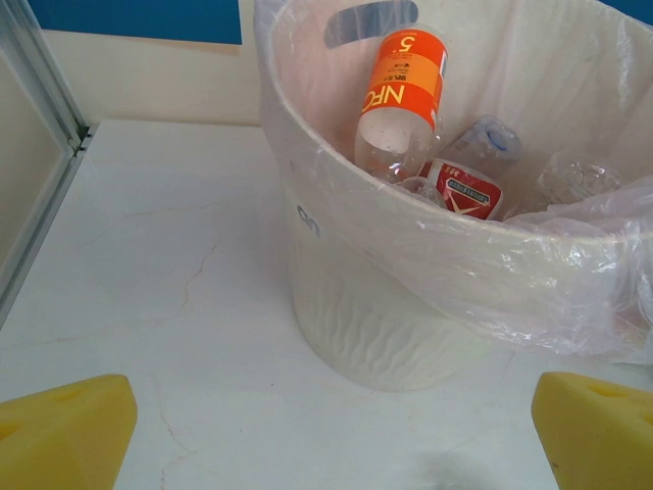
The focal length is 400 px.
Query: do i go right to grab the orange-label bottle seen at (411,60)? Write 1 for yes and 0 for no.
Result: 1
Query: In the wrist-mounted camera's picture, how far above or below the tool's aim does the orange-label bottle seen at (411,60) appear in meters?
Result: up by 0.067 m
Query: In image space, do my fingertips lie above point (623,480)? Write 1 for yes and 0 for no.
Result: 1
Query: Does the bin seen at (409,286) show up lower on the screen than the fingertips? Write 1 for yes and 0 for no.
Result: 0
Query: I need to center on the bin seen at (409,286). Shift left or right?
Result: right
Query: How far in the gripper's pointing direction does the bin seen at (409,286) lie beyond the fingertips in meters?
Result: 0.092 m
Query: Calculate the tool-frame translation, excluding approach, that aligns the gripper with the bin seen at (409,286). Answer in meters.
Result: right by 0.036 m and down by 0.027 m
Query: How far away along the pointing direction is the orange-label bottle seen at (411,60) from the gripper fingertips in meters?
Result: 0.256 m
